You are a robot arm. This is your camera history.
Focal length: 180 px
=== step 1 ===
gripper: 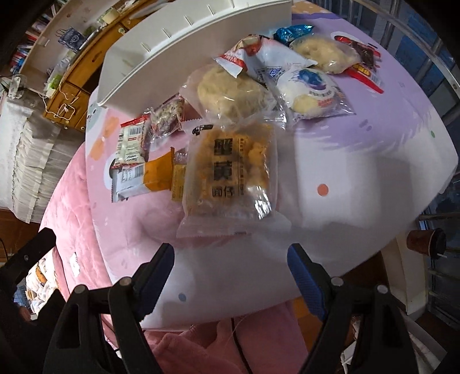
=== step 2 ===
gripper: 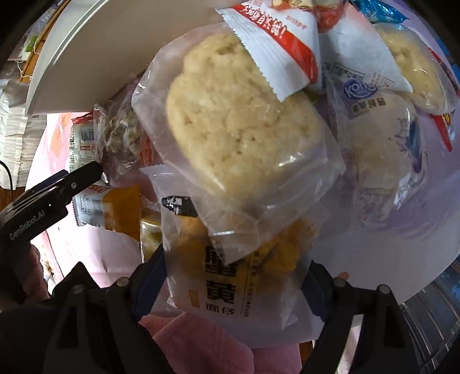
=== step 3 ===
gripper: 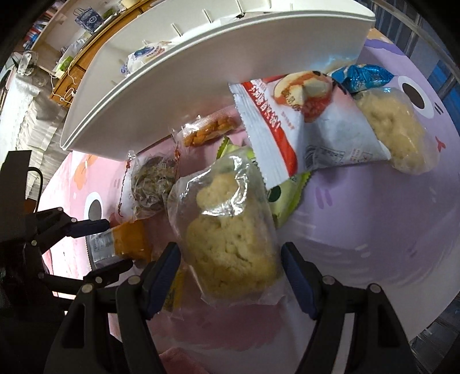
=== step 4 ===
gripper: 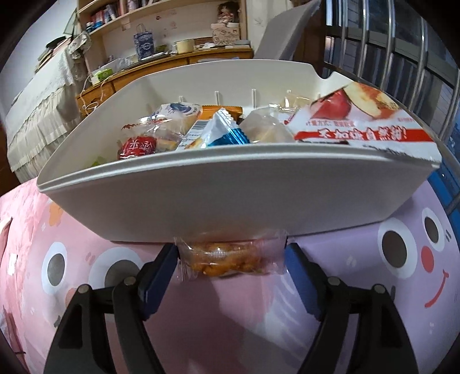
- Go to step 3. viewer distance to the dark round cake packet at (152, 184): 0.129m
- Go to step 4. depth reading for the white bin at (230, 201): 0.083m
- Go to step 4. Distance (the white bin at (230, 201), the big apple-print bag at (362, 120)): 0.081m
